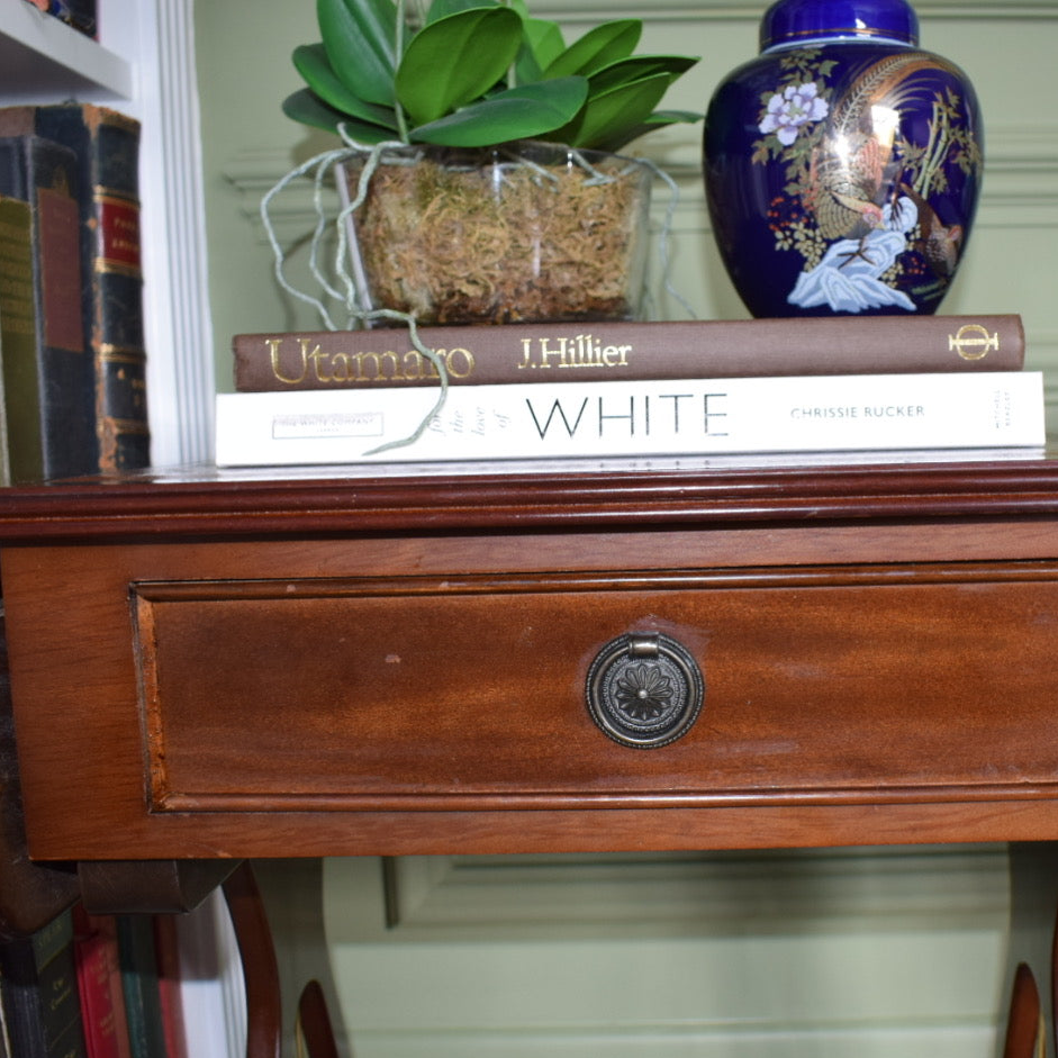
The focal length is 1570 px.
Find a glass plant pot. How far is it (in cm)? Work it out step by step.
Position in the image: (507, 235)
Endpoints: (354, 228), (645, 235)
Size in the image = √((645 - 354)² + (235 - 228)²) = 291 px
True size ≈ 10.5 cm
Distance from the camera = focal length · true size / size in the image = 1570 · 10.5 / 291 = 56.6 cm
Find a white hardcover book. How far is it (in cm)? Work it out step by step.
Position in the image: (631, 415)
Endpoints: (215, 430), (1039, 408)
Size in the image = √((1039 - 215)² + (430 - 408)²) = 824 px
True size ≈ 27.1 cm
Distance from the camera = focal length · true size / size in the image = 1570 · 27.1 / 824 = 51.6 cm
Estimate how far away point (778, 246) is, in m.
0.57
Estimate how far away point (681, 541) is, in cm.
46.2
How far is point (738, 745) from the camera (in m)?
0.47
